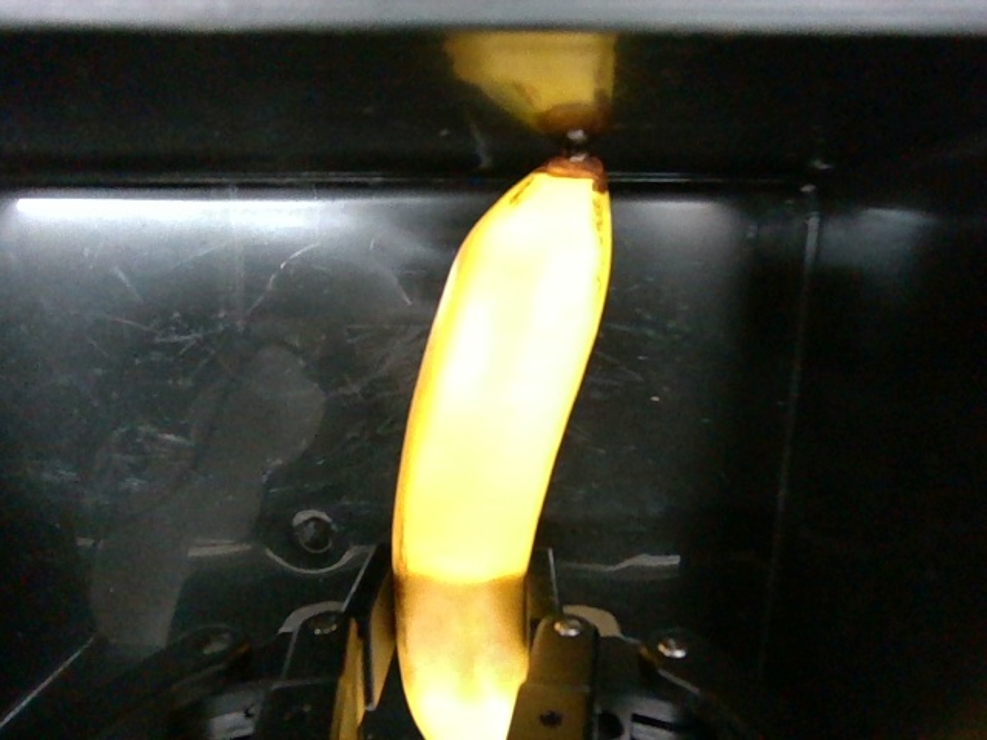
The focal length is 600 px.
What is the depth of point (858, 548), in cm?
15.8
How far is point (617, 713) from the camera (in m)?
0.107
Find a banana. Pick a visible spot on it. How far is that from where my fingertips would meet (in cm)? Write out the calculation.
Where the fingertips would meet: at (460, 602), depth ≈ 16.4 cm
Banana: at (512, 338), depth ≈ 12.4 cm
Forward = object depth - fingertip depth = 12.4 - 16.4 = -4.0 cm
Right of the fingertips ≈ 1.3 cm
Down from the fingertips ≈ -7.0 cm
Distance = √(forward² + right² + down²) = √((-4.0)² + 1.3² + (-7.0)²) = 8.2 cm
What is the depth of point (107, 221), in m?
0.171
